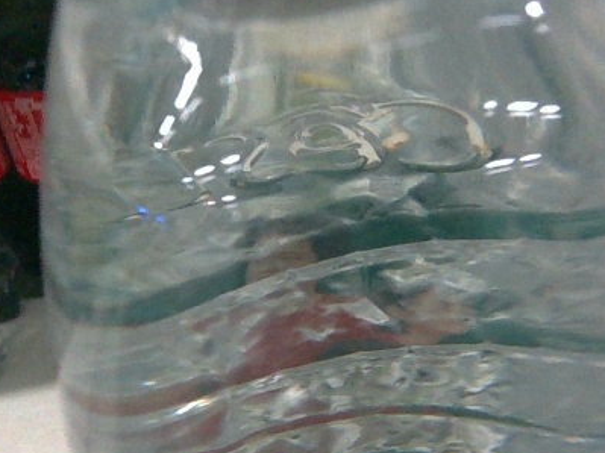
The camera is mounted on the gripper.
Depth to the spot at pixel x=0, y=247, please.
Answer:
About 38.0cm.
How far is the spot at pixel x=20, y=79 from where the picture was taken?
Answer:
About 33.9cm.
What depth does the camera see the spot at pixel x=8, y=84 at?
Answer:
About 34.1cm.
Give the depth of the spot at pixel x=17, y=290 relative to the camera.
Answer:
About 40.1cm.
